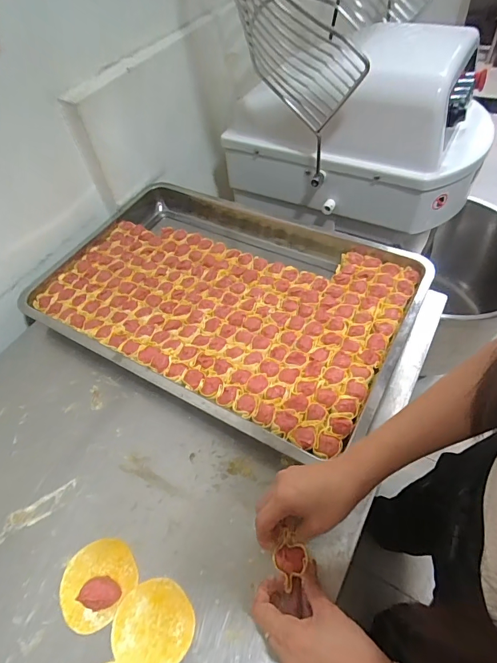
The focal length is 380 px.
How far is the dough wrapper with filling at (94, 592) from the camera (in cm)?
41.8
